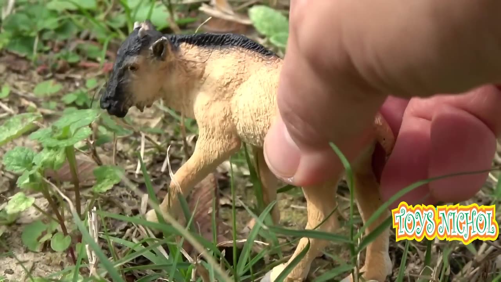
closer to camera: the animal figurine head @ (137, 71) or the spot at pixel (401, 15)? Answer: The spot at pixel (401, 15).
I'm trying to figure out if the spot at pixel (163, 138) or the spot at pixel (321, 152) is closer to the camera. Which? Answer: The spot at pixel (321, 152).
How far is the spot at pixel (64, 132) from me, looking through this camera, in inches? Answer: Around 7.5 inches.
